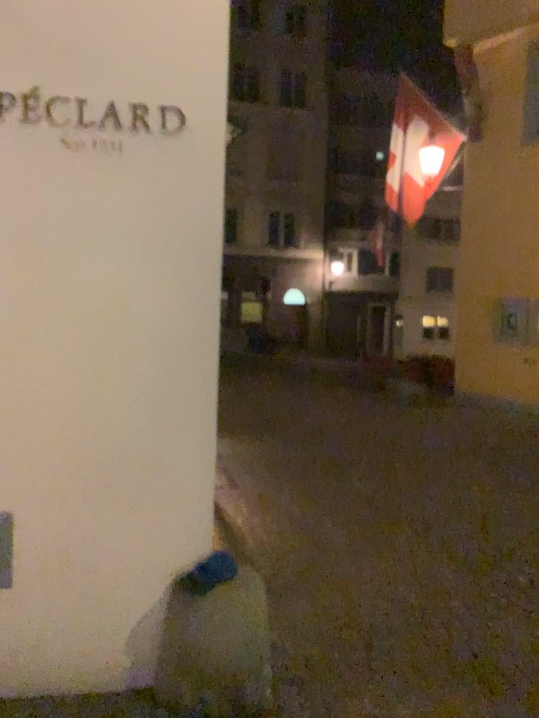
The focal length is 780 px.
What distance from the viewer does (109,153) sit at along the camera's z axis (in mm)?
2919

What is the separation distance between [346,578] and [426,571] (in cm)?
49

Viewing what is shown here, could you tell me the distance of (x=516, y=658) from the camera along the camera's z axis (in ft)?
11.8

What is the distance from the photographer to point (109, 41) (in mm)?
2875

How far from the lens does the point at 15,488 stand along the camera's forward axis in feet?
9.84

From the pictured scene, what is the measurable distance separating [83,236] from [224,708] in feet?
6.08

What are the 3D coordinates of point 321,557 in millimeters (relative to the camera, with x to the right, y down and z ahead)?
(307, 1158, 4594)

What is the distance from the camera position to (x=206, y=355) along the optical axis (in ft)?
10.0

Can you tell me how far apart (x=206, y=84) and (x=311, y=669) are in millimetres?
2437

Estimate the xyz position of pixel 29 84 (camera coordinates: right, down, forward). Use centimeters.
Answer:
(-89, -102, 285)

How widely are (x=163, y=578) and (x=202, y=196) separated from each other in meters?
1.51

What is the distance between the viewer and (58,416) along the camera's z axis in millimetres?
2996

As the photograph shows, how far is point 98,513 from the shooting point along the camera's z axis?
306cm

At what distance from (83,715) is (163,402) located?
1195mm

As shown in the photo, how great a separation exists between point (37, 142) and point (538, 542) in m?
3.83

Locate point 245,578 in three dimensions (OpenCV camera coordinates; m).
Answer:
(-0.09, 0.85, 3.05)

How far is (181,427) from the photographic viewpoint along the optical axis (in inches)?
120

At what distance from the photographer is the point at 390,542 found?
484 centimetres
